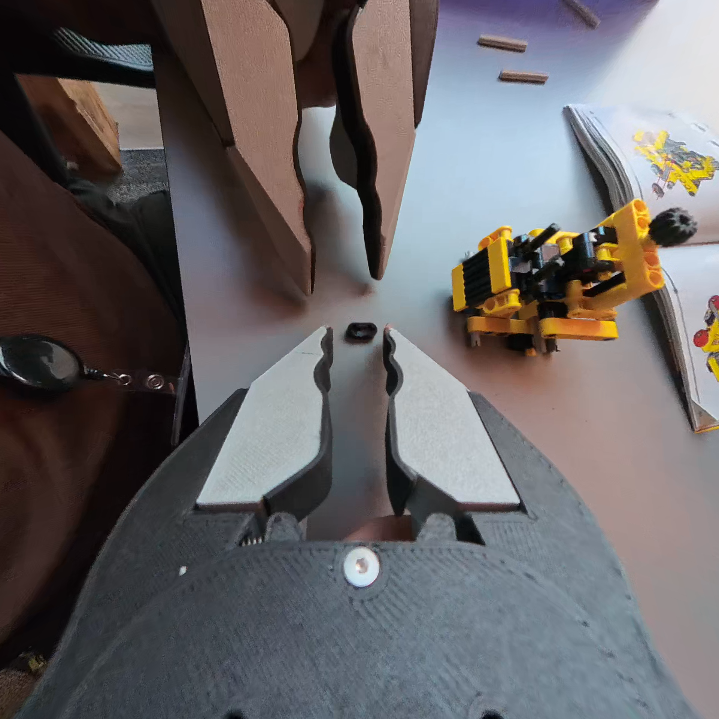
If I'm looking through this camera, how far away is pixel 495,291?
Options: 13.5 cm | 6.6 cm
13.5 cm
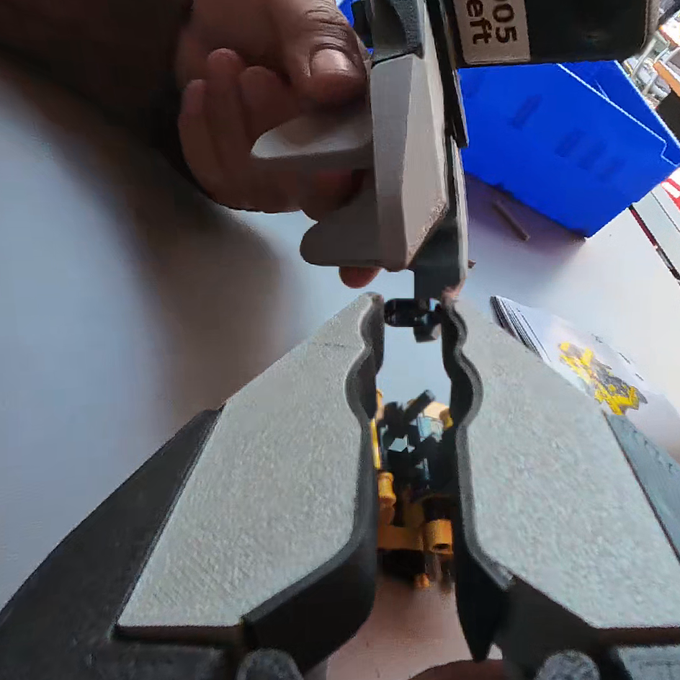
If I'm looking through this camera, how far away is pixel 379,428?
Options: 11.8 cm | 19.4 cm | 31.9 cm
19.4 cm
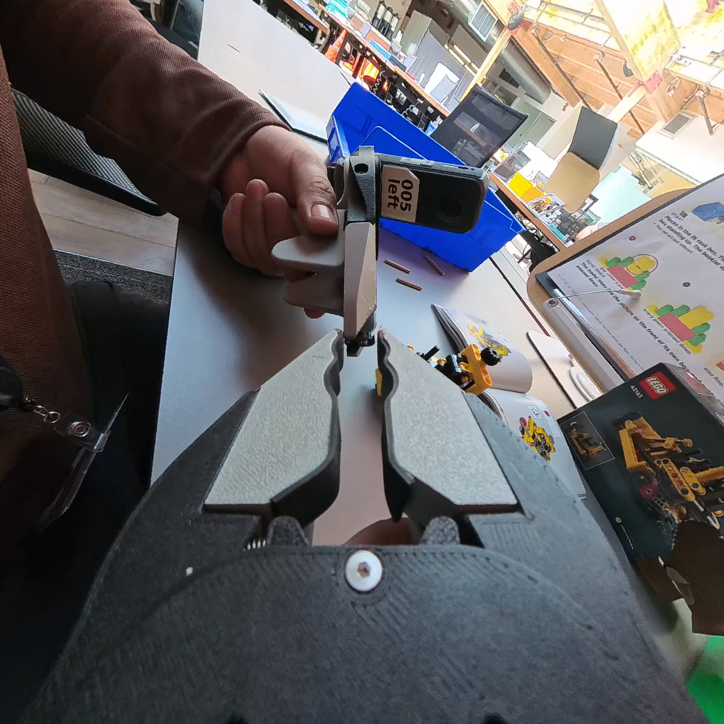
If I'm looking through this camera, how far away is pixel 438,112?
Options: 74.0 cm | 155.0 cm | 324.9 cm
324.9 cm
